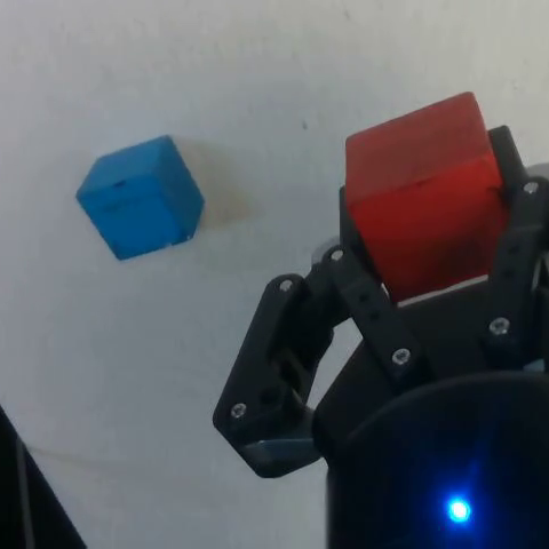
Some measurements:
**Question:** Does the blue cube at pixel 140,198 measure wider than 3 cm across? Return a boolean.
**Answer:** true

